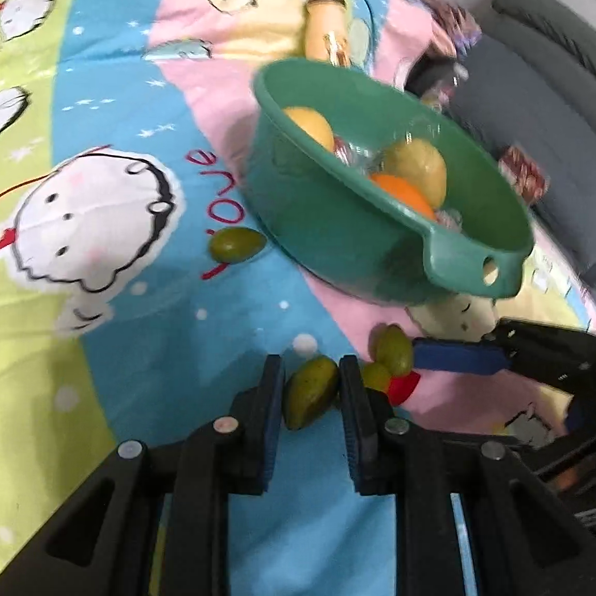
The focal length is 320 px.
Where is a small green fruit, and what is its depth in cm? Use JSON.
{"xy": [309, 397], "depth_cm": 10.9}
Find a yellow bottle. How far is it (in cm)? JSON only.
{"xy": [325, 35], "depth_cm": 36.5}
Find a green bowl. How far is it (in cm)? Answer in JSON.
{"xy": [356, 253], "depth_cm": 13.9}
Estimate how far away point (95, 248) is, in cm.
12.8
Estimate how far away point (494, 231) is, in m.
0.209
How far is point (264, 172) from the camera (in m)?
0.153
